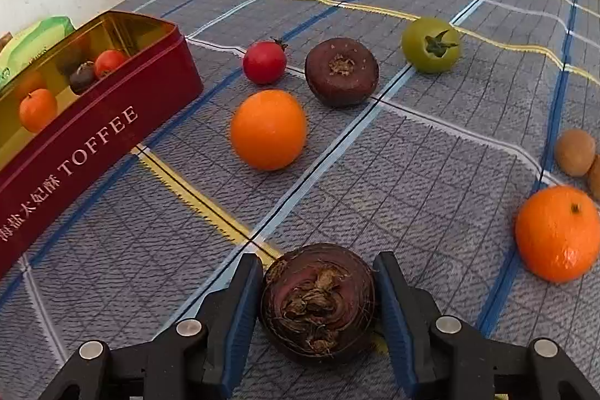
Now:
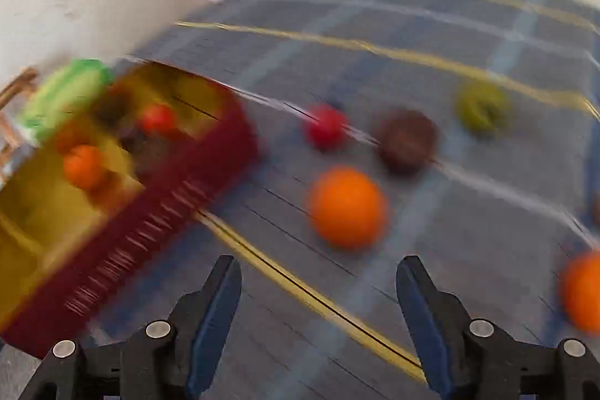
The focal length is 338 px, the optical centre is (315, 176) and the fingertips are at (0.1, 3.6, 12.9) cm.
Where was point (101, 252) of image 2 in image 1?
[33, 181]
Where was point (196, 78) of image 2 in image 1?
[146, 21]
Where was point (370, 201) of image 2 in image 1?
[294, 126]
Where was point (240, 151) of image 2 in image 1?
[178, 85]
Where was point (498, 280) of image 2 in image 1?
[438, 214]
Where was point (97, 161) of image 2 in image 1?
[49, 102]
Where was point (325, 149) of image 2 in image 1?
[262, 82]
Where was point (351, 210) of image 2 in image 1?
[270, 131]
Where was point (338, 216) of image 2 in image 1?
[255, 137]
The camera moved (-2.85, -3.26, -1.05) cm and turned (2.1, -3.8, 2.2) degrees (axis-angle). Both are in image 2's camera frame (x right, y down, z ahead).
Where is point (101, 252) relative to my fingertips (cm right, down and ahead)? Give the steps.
Same point in image 1: (33, 181)
Lens distortion: too large to triangulate
Depth: about 16.2 cm
Right of the camera: about -12.3 cm
Down from the camera: about 4.3 cm
Offset = (right, down, depth) - fingertips = (-12.3, 4.3, 16.2) - (0.1, 3.6, 12.9) = (-12.4, 0.7, 3.3) cm
If I closed now, would that point be between the fingertips? no
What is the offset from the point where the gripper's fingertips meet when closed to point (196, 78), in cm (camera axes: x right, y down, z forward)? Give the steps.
Same point in image 1: (146, 21)
Lens distortion: too large to triangulate
Depth: about 24.4 cm
Right of the camera: about -9.3 cm
Down from the camera: about -7.6 cm
Offset = (right, down, depth) - fingertips = (-9.3, -7.6, 24.4) - (0.1, 3.6, 12.9) = (-9.4, -11.2, 11.5) cm
If I closed now, would that point be between the fingertips? no
